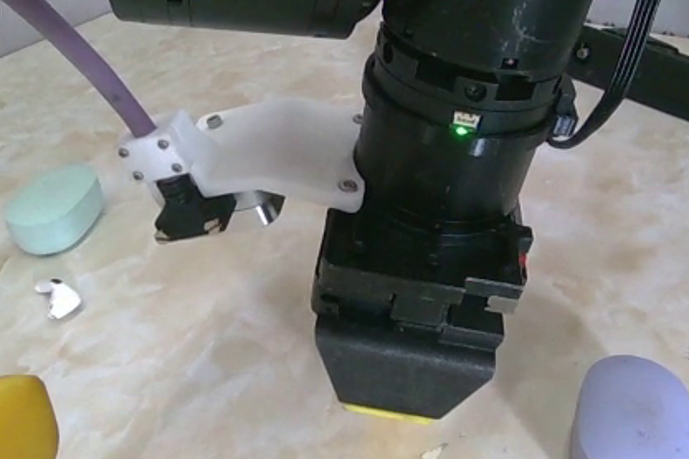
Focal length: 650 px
1. In this image, is the mint case at 55,205 narrower than 3 cm?
1) No
2) Yes
1
2. Which has more distance from the camera: the mint case at 55,205 or the lavender case at 633,438?
1) the mint case
2) the lavender case
1
3. Give the 3D distance separating the whitish earbud at 60,301 and the lavender case at 633,438.
1) 17.8 cm
2) 25.8 cm
3) 8.5 cm
4) 12.3 cm
2
4. What's the z-distance of the whitish earbud at 60,301 from the camera?
1) 140.1 cm
2) 31.1 cm
3) 66.0 cm
2
